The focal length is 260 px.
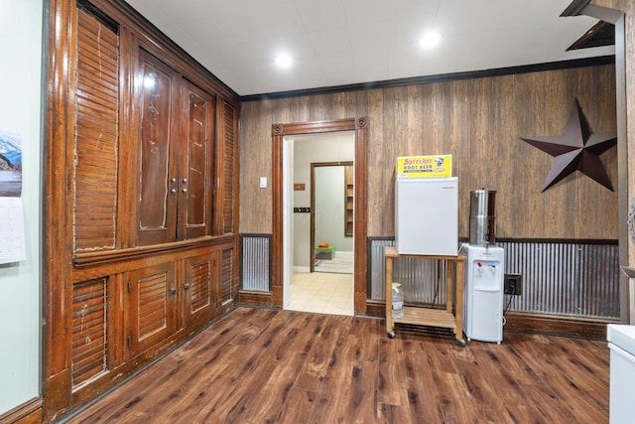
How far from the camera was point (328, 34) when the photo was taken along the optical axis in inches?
79.2

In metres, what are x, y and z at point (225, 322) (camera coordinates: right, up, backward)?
(-0.95, -1.14, -2.73)

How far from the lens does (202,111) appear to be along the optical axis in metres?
2.59

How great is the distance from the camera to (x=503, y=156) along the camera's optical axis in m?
2.57

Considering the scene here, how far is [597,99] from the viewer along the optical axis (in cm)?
238

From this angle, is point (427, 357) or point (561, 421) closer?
point (561, 421)

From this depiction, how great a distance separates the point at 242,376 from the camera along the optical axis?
183cm

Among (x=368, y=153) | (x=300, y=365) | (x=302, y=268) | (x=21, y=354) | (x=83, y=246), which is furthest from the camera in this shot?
(x=302, y=268)

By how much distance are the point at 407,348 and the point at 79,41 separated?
3076mm

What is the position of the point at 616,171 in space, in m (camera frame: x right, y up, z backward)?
(2.64, 0.36, -2.32)

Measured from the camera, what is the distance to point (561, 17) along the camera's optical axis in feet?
6.02

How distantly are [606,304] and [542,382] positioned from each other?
51.7 inches

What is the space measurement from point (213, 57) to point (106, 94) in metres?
1.03

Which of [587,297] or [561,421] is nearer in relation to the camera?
[561,421]

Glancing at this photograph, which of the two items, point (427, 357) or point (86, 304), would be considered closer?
point (86, 304)

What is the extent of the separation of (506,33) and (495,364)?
8.21 feet

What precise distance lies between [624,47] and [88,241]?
10.4 ft

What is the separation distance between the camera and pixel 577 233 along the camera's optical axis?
95.6 inches

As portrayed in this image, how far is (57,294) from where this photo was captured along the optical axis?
1.38m

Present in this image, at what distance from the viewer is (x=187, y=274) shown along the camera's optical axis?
235 centimetres

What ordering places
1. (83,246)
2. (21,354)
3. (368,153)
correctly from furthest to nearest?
(368,153) → (83,246) → (21,354)

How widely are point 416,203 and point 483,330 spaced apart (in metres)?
1.25

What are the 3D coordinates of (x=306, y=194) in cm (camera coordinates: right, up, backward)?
(-22, 34, -502)
